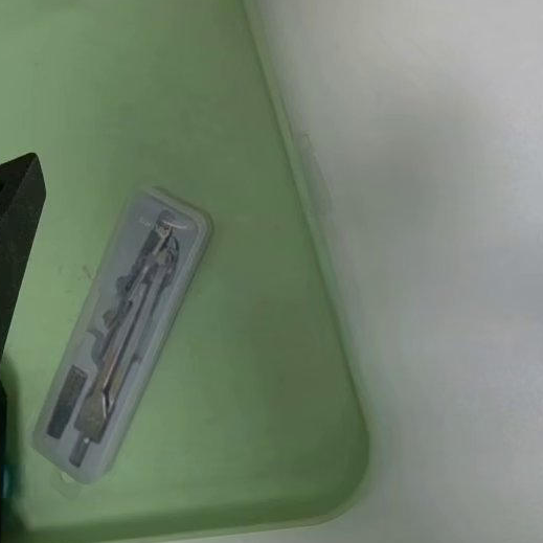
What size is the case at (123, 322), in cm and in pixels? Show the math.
Physical size ≈ 12.6 cm
Endpoints: (60, 470), (177, 199)
Apparent size = √((177 - 60)² + (470 - 199)²) = 295 px
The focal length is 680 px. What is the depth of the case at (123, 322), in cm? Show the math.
Depth = focal length × physical size / apparent size = 680 × 12.6 / 295 = 29.0 cm
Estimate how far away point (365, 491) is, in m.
0.254
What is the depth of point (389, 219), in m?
0.248
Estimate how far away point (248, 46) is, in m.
0.265
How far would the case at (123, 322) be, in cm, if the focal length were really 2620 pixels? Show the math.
Depth = focal length × physical size / apparent size = 2620 × 12.6 / 295 = 111.9 cm
